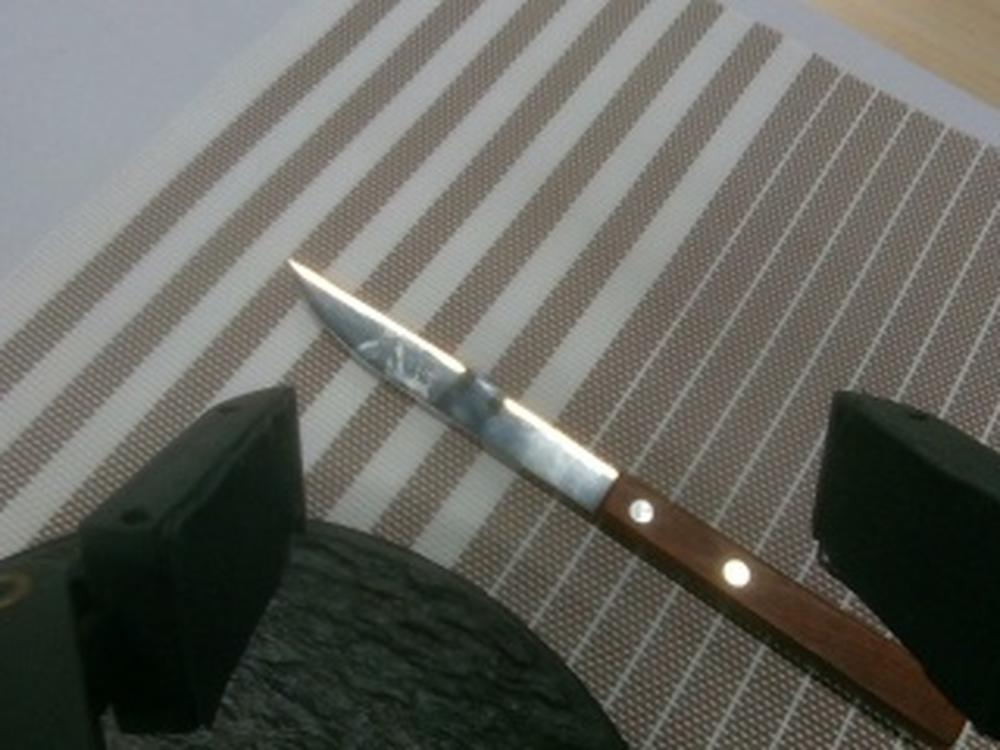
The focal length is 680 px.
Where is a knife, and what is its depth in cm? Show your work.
Location: (820, 635)
Opposite edges: (607, 526), (637, 479)
Apparent size = √((637 − 607)² + (526 − 479)²) = 56 px
True size ≈ 1.4 cm
Depth = focal length × true size ÷ apparent size = 680 × 1.4 ÷ 56 = 17.0 cm
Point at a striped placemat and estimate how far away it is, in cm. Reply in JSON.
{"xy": [698, 235], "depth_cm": 21.0}
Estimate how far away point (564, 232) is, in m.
0.208
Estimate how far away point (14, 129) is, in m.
0.212
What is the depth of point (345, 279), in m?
0.199
